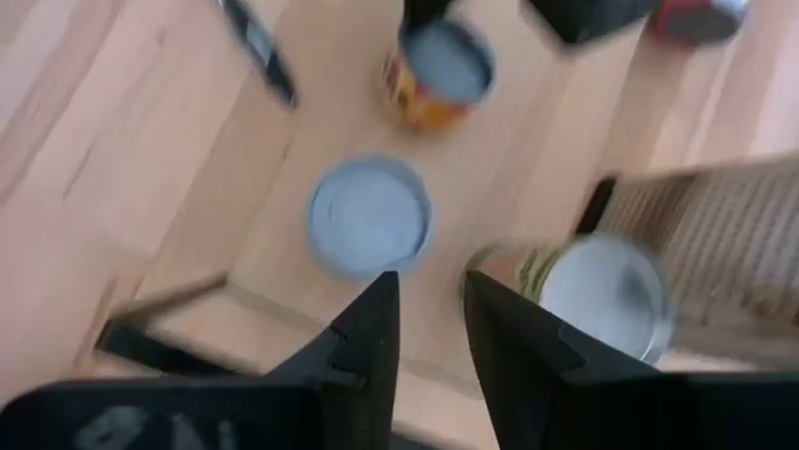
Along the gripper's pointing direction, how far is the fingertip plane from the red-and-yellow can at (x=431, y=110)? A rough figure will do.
around 14 cm
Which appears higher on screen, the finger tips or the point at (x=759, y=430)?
the finger tips
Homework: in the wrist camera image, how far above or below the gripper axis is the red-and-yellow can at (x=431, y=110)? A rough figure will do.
up: 4 cm
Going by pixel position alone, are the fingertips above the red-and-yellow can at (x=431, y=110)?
no
